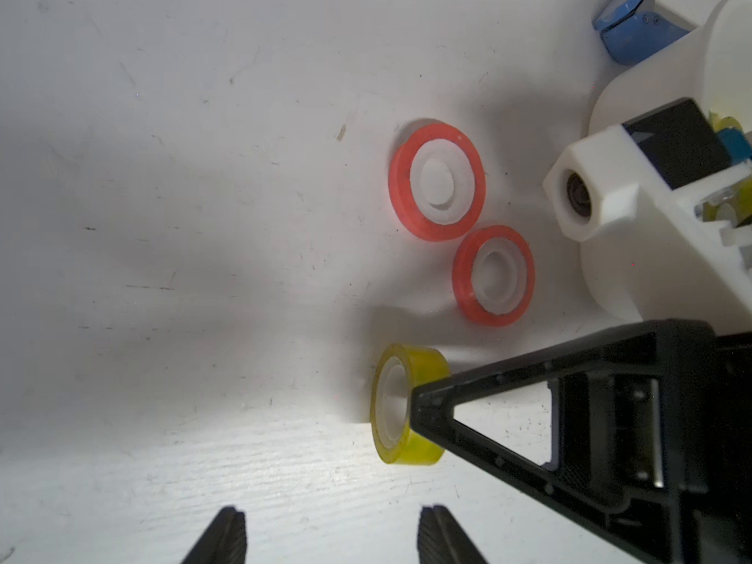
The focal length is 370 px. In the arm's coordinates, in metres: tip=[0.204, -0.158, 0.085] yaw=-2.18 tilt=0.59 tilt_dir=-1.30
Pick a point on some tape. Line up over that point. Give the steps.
Tape: at (409, 366)
Spot straight below the gripper: (269, 429)
Offset right in the picture ≈ 0.052 m
Offset up in the picture ≈ 0.027 m
Picture right, in the arm's axes = (cos(yaw), sin(yaw)) = (cos(-2.18), sin(-2.18)) = (-0.572, -0.820)
Picture up, in the arm's axes = (-sin(yaw), cos(yaw)) = (0.820, -0.572)
Move = offset right × picture right + offset up × picture up = 0.052 × (-0.572, -0.820) + 0.027 × (0.820, -0.572) = (-0.008, -0.058) m
Target = tip + move = (0.204, -0.158) + (-0.008, -0.058) = (0.196, -0.216) m
Length of the move = √((-0.008)² + (-0.058)²) = 0.059 m
Already lined up (within 0.02 m)? 0.059 ≥ 0.02, so no
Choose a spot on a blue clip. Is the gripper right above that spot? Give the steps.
Blue clip: at (635, 30)
Spot straight below the gripper: (269, 429)
Offset right in the picture ≈ 0.216 m
Offset up in the picture ≈ 0.202 m
Picture right, in the arm's axes = (cos(yaw), sin(yaw)) = (cos(-2.18), sin(-2.18)) = (-0.572, -0.820)
Picture up, in the arm's axes = (-sin(yaw), cos(yaw)) = (0.820, -0.572)
Move = offset right × picture right + offset up × picture up = 0.216 × (-0.572, -0.820) + 0.202 × (0.820, -0.572) = (0.042, -0.293) m
Target = tip + move = (0.204, -0.158) + (0.042, -0.293) = (0.246, -0.451) m
Length of the move = √(0.042² + (-0.293)²) = 0.296 m
Lined up (within 0.02 m)? 0.296 ≥ 0.02, so no
